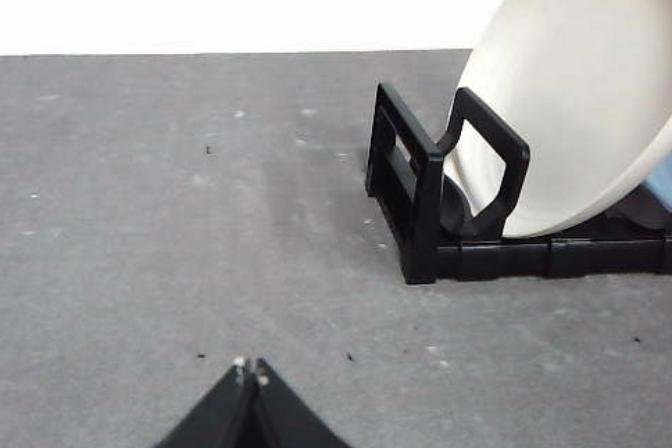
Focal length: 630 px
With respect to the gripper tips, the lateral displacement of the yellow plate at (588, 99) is nineteen centimetres right.
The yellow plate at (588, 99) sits thirty-seven centimetres from the camera.
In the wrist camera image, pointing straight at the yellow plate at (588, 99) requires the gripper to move up.
